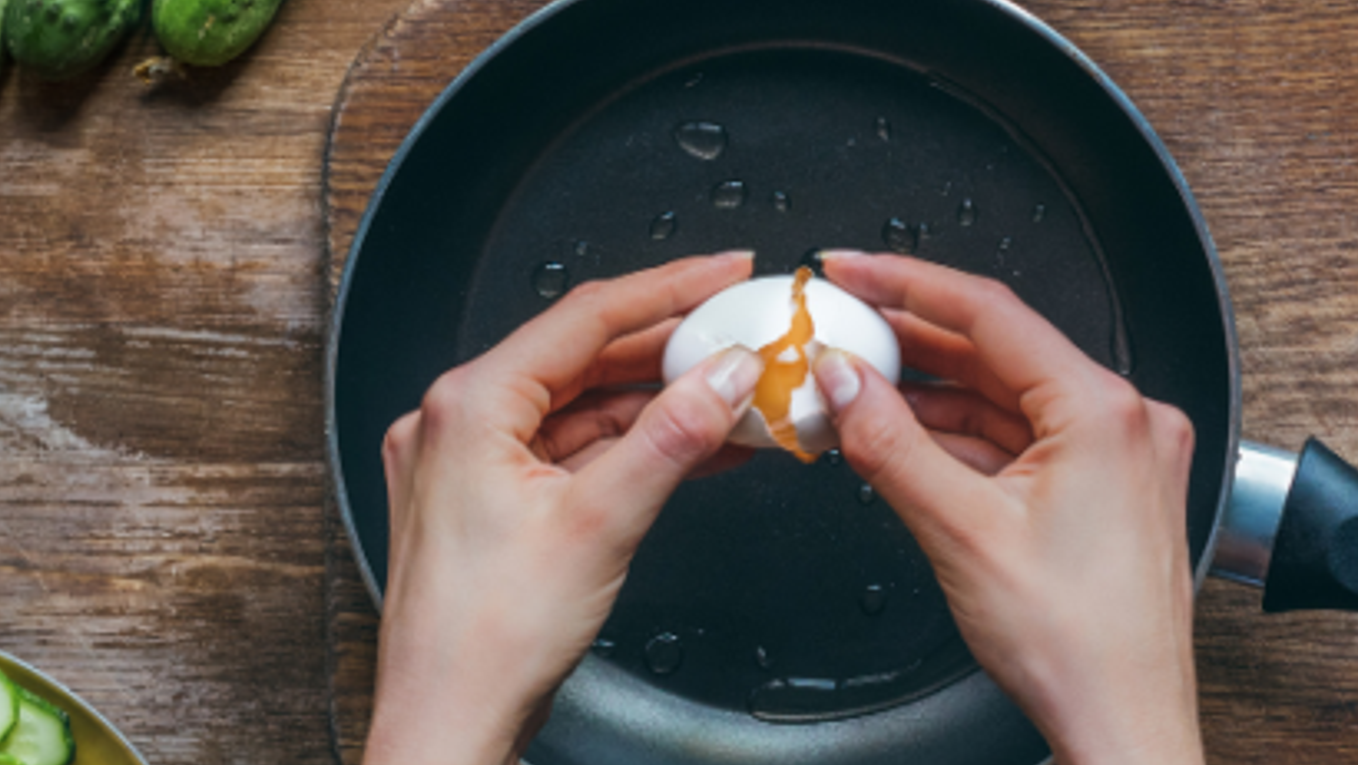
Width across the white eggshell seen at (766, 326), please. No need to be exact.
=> 2 inches
